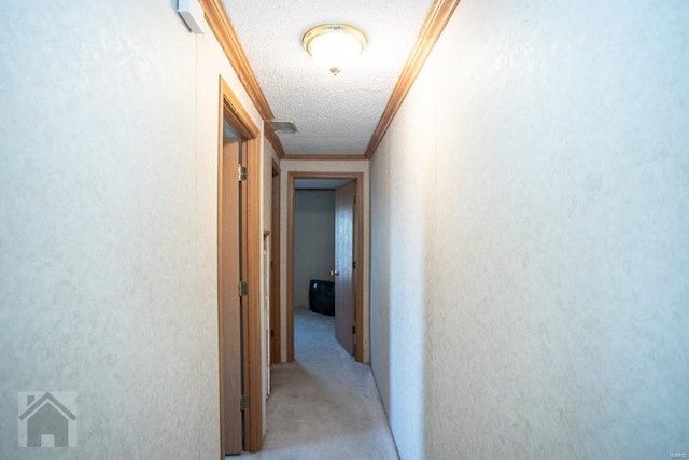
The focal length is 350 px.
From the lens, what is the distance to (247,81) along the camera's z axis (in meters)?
1.94

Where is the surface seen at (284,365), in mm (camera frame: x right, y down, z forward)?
(-680, 1544, 3934)

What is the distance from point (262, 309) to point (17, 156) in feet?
7.15

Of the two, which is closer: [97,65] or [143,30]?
[97,65]

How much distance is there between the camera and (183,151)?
1.13 m

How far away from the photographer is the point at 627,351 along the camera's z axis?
0.52 metres

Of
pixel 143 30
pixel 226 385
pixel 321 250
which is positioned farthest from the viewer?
pixel 321 250

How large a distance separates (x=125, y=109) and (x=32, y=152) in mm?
287

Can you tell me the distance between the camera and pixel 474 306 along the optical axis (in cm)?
109

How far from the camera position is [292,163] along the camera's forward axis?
161 inches

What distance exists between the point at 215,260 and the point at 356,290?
2.86 meters

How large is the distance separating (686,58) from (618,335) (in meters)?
0.39

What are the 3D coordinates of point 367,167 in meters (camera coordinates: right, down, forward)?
(0.28, -0.75, 4.12)

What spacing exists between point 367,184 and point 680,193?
372 cm

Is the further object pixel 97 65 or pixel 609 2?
pixel 97 65

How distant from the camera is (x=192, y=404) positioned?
1.19 metres

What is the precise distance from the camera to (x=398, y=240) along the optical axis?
2326 millimetres

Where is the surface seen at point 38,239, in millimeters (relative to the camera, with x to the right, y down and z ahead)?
(-501, 16, 565)

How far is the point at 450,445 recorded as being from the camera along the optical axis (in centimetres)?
130

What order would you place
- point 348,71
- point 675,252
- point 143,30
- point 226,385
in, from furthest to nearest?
point 226,385 → point 348,71 → point 143,30 → point 675,252

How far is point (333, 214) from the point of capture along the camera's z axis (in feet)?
22.7

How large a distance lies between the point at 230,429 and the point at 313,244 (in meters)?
4.67

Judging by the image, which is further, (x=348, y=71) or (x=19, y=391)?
(x=348, y=71)
